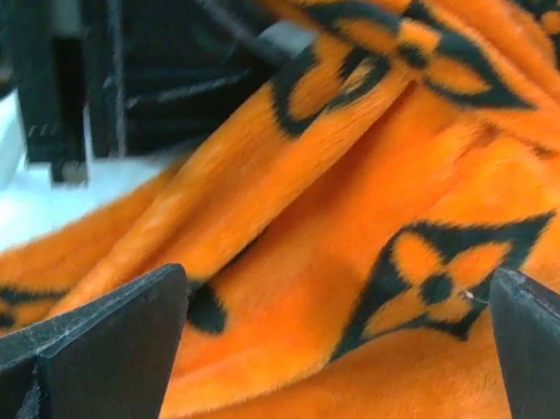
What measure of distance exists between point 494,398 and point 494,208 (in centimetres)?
6.9

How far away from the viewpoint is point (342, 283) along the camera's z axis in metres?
0.183

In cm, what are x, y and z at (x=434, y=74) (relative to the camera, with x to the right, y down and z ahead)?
(5.1, -4.5, 17.3)

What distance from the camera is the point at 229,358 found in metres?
0.196

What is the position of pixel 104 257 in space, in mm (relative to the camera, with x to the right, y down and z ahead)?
(-62, 17, 206)

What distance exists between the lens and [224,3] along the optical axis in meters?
0.187

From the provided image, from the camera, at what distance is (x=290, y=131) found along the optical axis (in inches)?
7.56

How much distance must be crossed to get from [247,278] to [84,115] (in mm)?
75

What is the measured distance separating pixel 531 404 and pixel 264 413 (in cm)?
12.1

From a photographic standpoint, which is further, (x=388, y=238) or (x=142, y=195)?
(x=142, y=195)

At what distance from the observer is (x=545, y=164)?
17.1 cm

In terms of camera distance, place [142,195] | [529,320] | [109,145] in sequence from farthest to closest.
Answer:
1. [142,195]
2. [109,145]
3. [529,320]

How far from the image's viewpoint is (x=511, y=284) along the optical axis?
120 mm

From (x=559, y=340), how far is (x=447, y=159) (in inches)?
3.91

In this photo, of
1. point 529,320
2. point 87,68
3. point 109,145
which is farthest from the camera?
point 109,145

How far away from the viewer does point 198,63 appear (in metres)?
0.187

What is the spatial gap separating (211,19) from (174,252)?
0.262ft

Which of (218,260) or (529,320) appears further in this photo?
(218,260)

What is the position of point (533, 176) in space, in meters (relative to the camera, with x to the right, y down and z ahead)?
(0.083, -0.011, 0.168)

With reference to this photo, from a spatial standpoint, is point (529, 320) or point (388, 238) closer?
point (529, 320)

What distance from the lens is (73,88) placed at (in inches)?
6.36

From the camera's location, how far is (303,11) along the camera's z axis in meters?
0.178

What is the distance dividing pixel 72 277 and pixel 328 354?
0.099 metres
